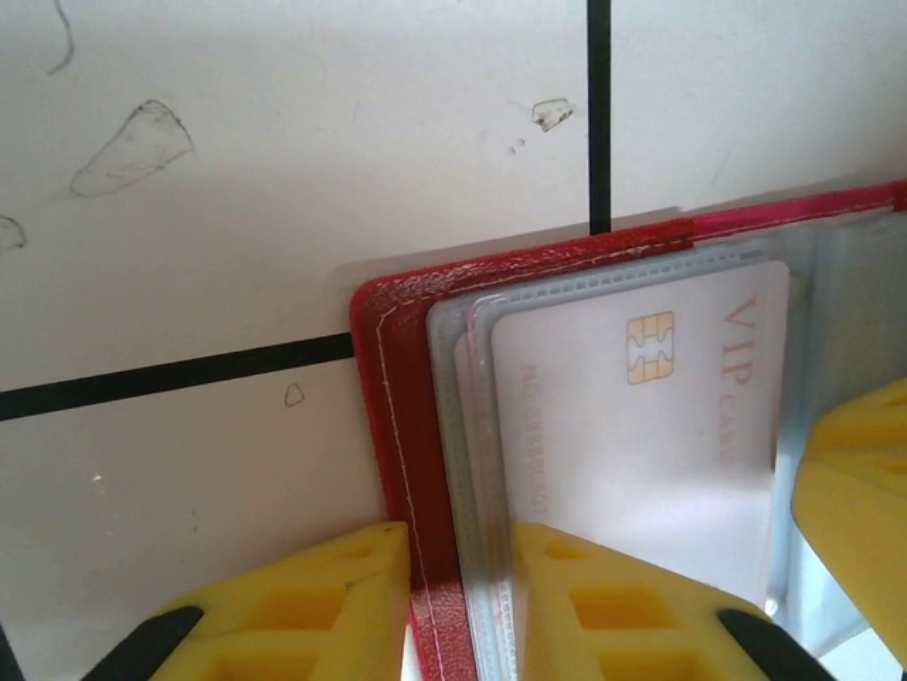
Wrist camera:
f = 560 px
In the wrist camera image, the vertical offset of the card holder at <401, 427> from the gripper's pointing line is 2.2 cm up.
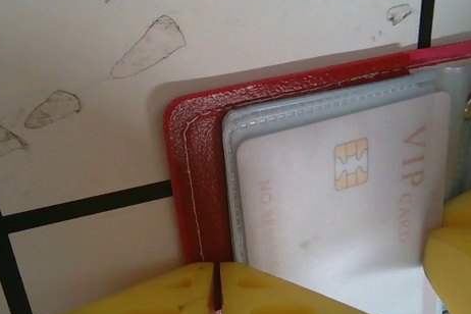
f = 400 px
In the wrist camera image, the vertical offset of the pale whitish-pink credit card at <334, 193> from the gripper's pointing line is 1.9 cm up.
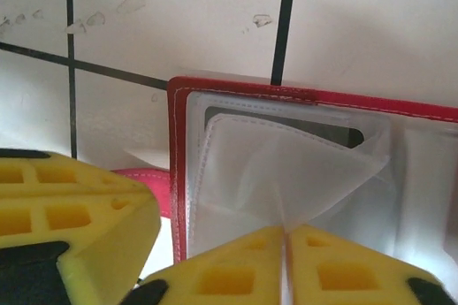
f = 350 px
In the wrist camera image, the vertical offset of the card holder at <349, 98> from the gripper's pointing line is 2.8 cm up.
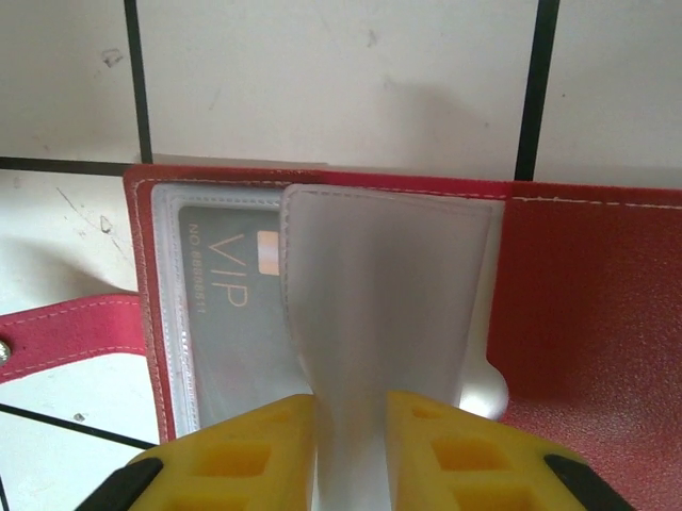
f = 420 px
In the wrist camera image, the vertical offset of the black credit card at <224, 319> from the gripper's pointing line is 0.8 cm up.
